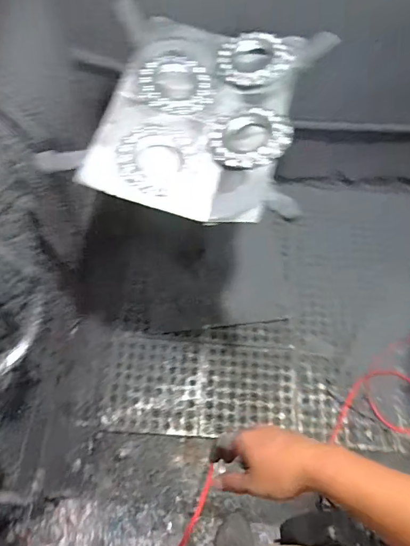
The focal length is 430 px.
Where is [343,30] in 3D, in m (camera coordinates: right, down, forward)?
(0.432, -0.756, 1.330)

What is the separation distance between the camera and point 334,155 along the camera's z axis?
1.54 meters

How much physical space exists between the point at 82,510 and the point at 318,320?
96.0 cm

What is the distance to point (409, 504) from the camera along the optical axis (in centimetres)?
39.4

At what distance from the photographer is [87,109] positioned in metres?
1.22

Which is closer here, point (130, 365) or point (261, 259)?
point (130, 365)

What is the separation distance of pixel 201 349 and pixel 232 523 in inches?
20.20

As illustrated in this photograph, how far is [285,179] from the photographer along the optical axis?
1.69m

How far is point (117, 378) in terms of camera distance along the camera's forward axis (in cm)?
139.3

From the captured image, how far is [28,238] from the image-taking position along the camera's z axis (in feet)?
3.28

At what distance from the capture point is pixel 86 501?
49.19 inches

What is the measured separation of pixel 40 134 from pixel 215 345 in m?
0.83

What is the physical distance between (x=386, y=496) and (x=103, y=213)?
1275 mm

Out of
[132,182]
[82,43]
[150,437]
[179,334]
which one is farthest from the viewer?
[179,334]

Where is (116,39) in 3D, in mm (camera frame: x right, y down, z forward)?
(-250, -659, 1202)

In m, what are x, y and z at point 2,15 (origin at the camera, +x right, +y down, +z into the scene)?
(-0.445, -0.567, 0.941)

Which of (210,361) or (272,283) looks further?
(272,283)

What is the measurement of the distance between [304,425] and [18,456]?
2.691ft

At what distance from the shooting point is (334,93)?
1441mm

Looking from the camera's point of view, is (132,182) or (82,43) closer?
(132,182)

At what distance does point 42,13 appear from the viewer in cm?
103.3

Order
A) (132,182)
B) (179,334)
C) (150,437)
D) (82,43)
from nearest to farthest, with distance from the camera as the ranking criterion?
(132,182) < (82,43) < (150,437) < (179,334)

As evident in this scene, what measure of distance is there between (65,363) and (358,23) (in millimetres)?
1409
